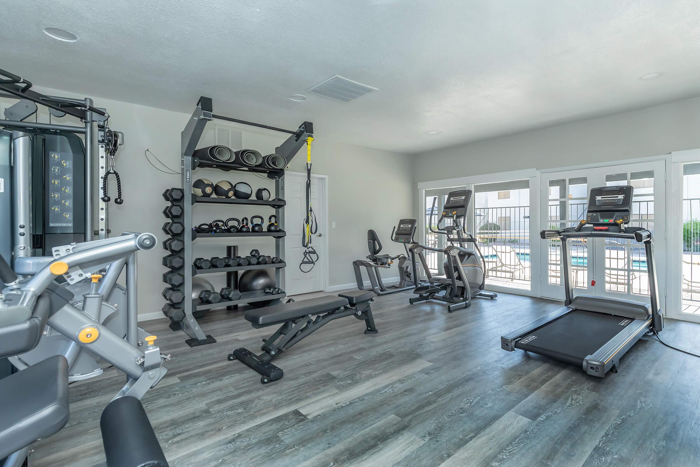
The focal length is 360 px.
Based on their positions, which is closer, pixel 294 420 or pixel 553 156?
pixel 294 420

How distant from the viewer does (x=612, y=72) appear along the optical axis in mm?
3414

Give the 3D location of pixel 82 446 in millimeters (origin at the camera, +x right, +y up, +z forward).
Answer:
(-1393, -1107, 1882)

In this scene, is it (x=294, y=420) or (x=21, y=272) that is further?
(x=294, y=420)

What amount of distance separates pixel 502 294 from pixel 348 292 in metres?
2.50

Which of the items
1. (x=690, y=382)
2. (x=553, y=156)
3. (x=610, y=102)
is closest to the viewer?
(x=690, y=382)

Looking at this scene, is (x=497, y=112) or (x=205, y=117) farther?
(x=497, y=112)

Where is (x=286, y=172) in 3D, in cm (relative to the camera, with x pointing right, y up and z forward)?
(-99, 95, 562)

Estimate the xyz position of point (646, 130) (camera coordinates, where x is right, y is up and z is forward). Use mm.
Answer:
(3684, 1274, 4488)

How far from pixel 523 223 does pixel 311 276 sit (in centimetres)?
367

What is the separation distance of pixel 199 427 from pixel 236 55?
2.77 meters

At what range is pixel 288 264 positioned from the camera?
5715mm

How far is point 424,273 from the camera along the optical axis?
725cm

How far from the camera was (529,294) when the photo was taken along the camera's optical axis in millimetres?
5668

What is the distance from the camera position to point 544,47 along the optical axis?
2938mm

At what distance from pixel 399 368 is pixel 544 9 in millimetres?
2764

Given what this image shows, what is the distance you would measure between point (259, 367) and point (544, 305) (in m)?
4.09

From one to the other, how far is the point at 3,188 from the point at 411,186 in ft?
20.0

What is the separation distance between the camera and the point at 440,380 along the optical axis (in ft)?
8.67

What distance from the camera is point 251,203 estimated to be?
4445 mm

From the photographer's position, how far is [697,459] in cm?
175

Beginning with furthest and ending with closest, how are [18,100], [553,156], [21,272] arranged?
1. [553,156]
2. [18,100]
3. [21,272]

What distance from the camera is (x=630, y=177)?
4.66 m
